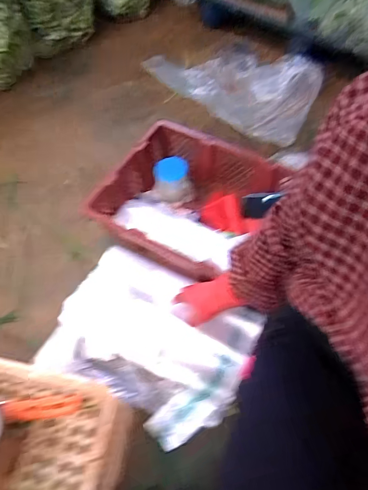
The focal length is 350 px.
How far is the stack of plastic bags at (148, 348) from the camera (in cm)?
72.6
